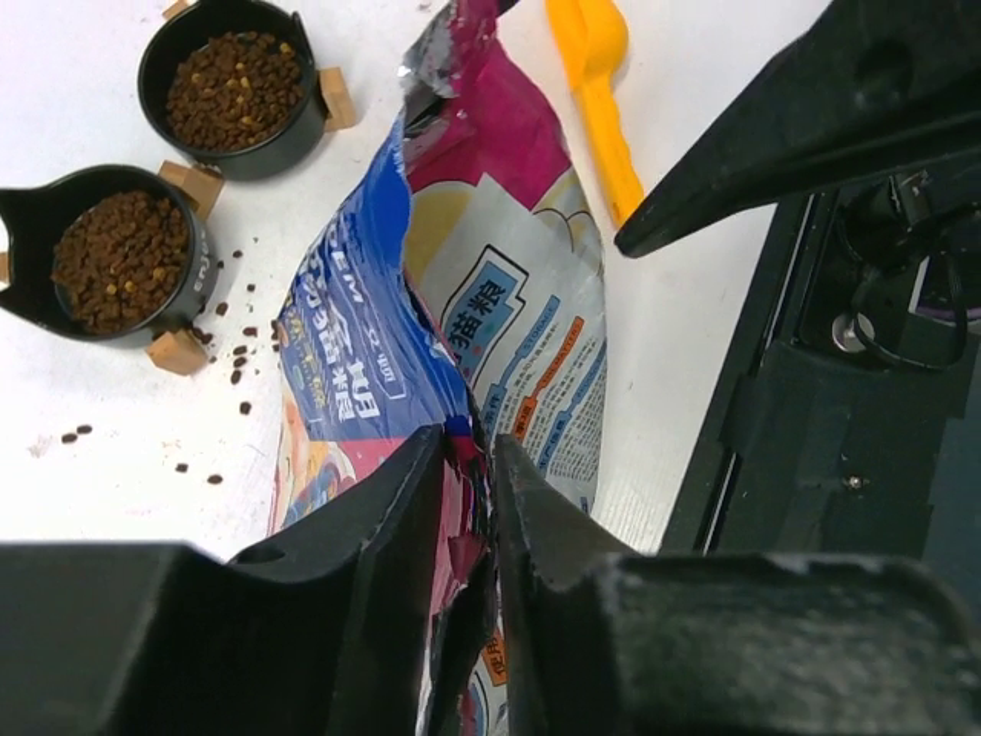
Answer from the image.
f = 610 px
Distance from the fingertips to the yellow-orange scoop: 38.4 cm.
